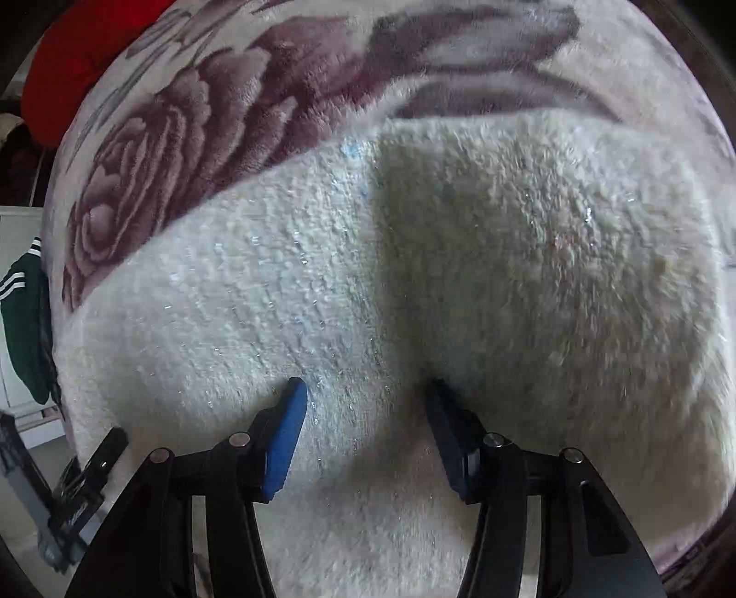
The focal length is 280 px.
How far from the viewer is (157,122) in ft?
0.65

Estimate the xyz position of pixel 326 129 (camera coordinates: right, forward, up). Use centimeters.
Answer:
(-2.4, 15.7, 11.9)

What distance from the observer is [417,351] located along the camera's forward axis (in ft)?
0.42

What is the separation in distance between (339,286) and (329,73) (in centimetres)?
16.4

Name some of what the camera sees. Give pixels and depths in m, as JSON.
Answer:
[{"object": "rose-print blanket", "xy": [193, 138], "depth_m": 0.184}]

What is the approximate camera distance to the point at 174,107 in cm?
19.1

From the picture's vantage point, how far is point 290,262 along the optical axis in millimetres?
136

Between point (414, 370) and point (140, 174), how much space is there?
0.32 metres

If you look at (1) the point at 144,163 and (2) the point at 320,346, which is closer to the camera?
(2) the point at 320,346

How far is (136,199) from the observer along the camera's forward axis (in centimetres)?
20.4

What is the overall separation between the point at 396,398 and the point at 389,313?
0.133 feet

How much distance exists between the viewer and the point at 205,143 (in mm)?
181

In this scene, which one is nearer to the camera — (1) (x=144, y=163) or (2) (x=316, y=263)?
(2) (x=316, y=263)

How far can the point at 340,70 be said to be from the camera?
0.496 ft

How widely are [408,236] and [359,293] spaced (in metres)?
0.04

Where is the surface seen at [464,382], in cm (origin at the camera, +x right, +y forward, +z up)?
(4.6, 12.1, -3.3)

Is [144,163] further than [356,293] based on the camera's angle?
Yes

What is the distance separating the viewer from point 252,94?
0.553 feet
